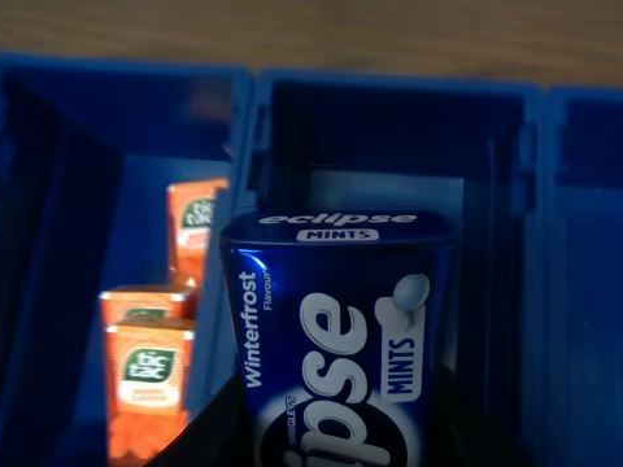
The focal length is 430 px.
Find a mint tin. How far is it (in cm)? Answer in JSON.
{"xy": [335, 339], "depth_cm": 6.2}
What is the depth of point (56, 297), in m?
0.180
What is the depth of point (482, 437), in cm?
6.1
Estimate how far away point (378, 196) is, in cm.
21.5
